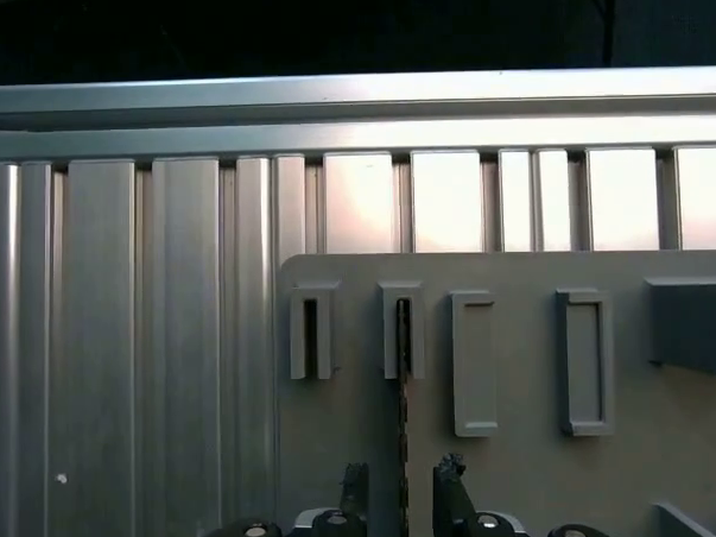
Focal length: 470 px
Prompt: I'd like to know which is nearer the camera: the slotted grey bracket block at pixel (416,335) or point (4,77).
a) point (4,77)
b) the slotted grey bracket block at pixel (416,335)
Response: b

